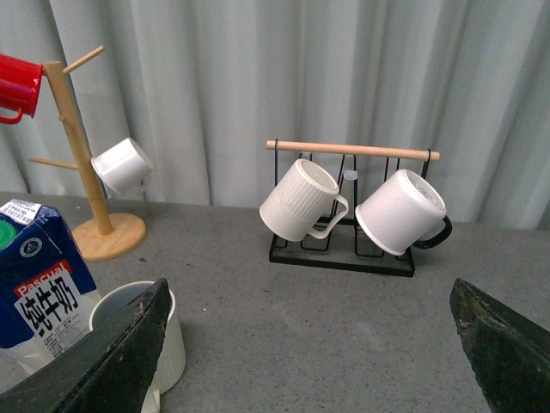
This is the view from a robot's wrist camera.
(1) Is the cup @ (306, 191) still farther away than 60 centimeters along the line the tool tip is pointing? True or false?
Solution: False
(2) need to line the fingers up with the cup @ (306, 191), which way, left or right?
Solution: Right
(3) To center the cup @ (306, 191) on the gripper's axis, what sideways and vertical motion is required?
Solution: Right 3.2 centimeters; down 13.7 centimeters
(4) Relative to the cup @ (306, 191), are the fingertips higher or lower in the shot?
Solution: Lower
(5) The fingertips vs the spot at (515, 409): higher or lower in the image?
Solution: Higher
